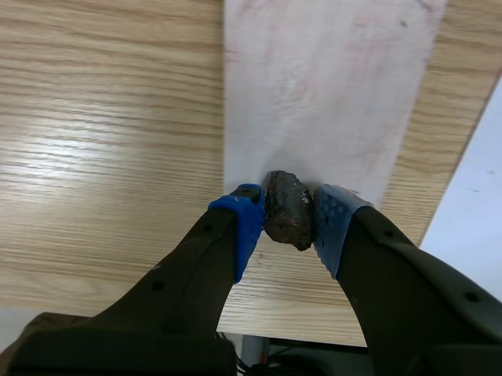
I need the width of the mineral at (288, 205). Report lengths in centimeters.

2.0 cm

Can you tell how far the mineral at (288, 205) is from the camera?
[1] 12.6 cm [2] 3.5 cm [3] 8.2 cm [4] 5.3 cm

1

